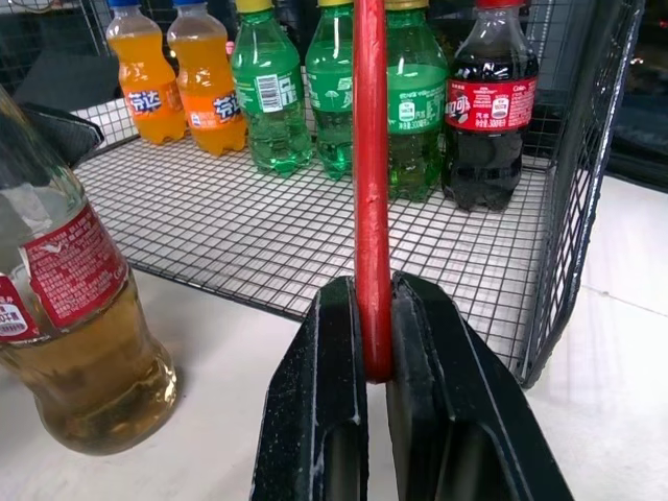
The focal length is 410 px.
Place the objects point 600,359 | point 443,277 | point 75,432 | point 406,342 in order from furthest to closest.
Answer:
point 443,277 → point 600,359 → point 75,432 → point 406,342

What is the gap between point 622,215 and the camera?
0.31m

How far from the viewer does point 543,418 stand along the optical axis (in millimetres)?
182

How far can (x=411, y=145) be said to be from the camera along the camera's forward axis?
0.30 m

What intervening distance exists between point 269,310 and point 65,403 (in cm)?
11.3

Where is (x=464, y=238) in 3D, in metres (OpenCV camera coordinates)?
(0.099, -0.009, 0.298)

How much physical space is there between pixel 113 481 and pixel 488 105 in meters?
0.29

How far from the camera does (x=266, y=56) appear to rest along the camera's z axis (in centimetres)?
33.3

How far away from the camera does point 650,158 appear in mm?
327

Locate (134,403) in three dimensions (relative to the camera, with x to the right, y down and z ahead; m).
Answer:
(-0.085, 0.067, 0.180)

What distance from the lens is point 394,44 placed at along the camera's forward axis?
0.28m

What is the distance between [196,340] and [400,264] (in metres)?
0.14

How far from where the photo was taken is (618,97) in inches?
5.61

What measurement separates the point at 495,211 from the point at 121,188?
34.5cm

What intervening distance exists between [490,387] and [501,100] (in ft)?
0.82

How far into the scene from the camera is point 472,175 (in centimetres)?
30.3

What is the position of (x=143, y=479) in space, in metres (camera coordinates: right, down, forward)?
(-0.078, 0.096, 0.172)

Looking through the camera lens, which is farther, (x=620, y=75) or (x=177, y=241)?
(x=177, y=241)

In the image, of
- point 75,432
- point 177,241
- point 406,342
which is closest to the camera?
point 406,342

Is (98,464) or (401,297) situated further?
(98,464)

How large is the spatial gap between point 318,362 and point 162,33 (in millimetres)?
514

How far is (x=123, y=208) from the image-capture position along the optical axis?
368 millimetres
